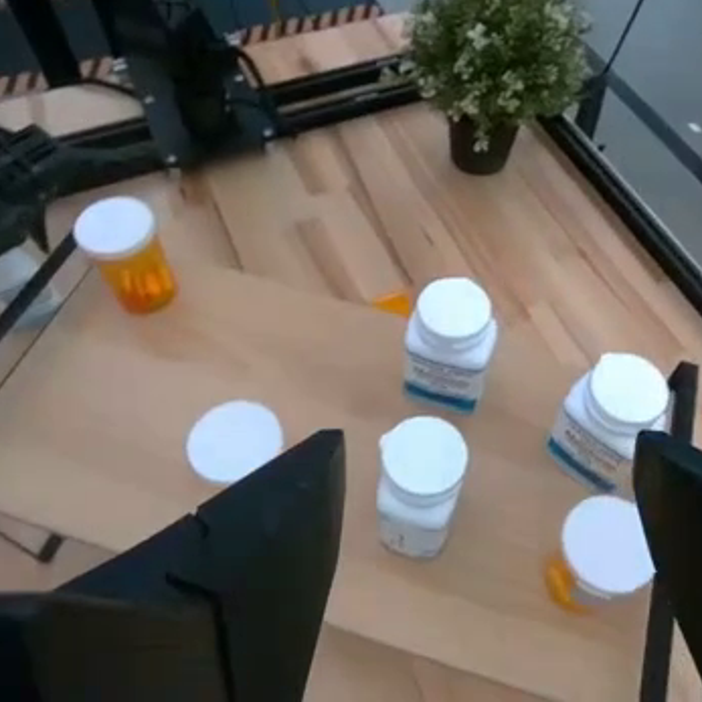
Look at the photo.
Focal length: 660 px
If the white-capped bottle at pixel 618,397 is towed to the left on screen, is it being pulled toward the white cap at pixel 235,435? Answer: yes
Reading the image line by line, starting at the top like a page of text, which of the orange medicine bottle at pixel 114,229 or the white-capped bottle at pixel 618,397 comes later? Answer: the white-capped bottle
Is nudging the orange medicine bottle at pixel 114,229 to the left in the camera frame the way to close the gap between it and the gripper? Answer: no
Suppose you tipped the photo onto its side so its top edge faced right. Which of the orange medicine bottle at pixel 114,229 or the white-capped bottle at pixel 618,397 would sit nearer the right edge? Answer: the orange medicine bottle
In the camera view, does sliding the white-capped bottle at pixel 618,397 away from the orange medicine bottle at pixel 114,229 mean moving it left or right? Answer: right
